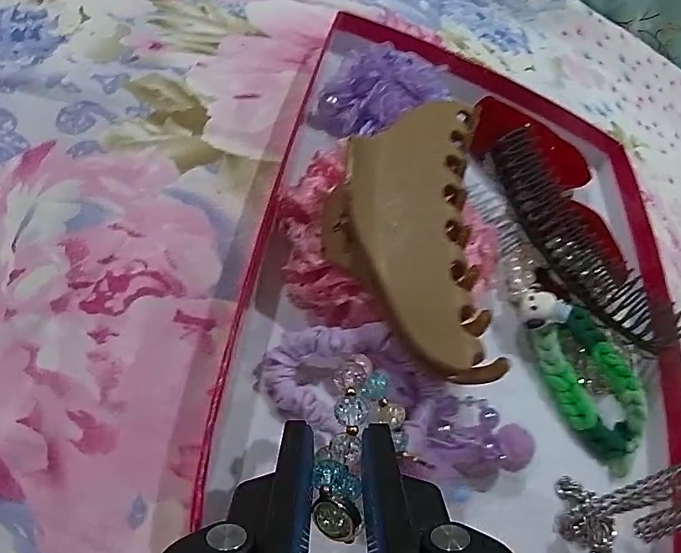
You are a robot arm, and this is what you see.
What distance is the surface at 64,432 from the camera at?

The depth is 13.6 centimeters.

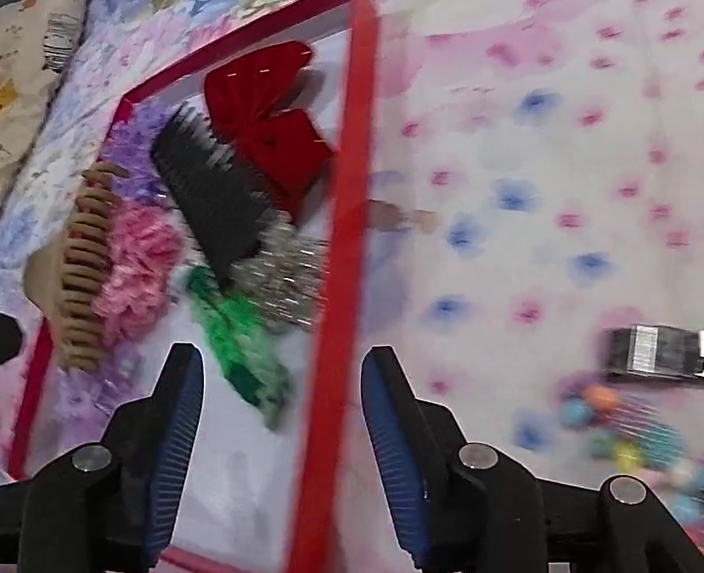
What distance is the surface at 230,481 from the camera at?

The depth is 20.6 centimeters.

